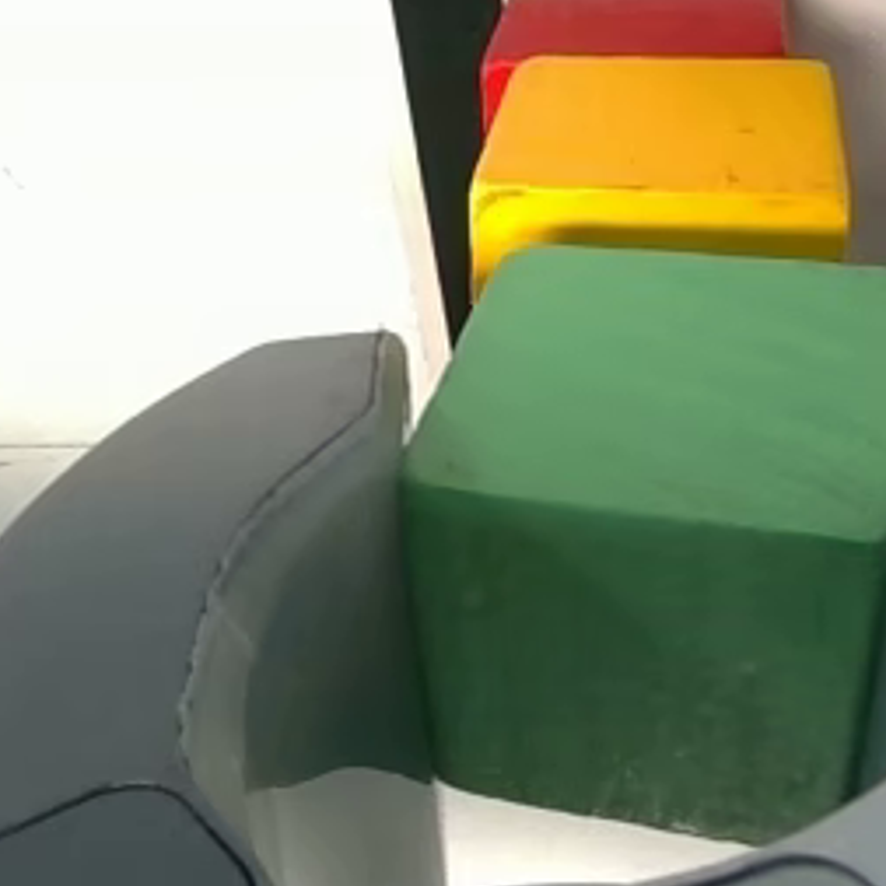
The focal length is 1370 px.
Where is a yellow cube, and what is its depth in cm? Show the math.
Location: (653, 155)
Edges: (472, 180), (842, 141)
Size in the image = √((842 - 472)² + (180 - 141)²) = 372 px
True size ≈ 4.1 cm
Distance = focal length · true size / size in the image = 1370 · 4.1 / 372 = 15.1 cm
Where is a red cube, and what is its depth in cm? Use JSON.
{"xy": [583, 15], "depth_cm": 19.3}
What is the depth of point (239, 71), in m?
0.231
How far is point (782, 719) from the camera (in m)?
0.110
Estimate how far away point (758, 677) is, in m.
0.109
